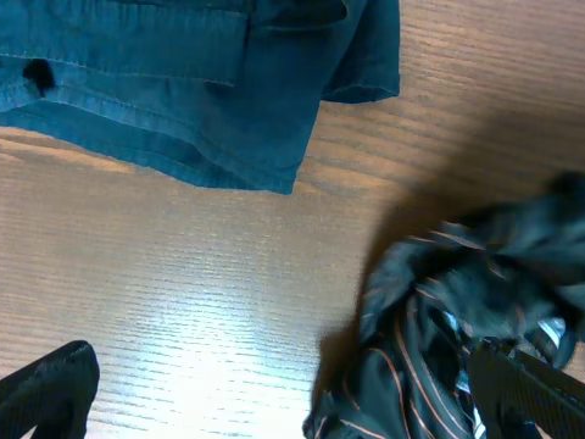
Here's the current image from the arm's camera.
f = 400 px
Q1. Is the cloth seen at 179,84 beyond where the jaws end up after a 300 millimetres advance along their pointing direction? (Y/N)
A1. N

Q2. Horizontal and vertical move so the jaws point at the cloth seen at 179,84?
A2. left: 65 millimetres, up: 40 millimetres

